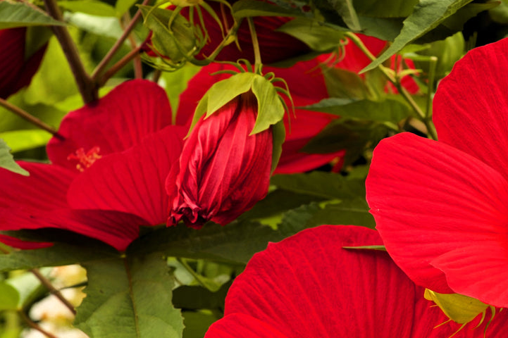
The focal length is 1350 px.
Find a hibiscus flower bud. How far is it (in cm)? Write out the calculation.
Location: (222, 165)
Edge pixels: (192, 227), (255, 98)
Size in the image = √((255 - 192)² + (227 - 98)²) = 144 px
Physical size ≈ 7.4 cm
Depth = focal length × physical size / size in the image = 1350 × 7.4 / 144 = 69.4 cm
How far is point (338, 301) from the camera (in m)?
0.688
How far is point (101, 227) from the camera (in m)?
0.782
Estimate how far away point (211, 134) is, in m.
0.694
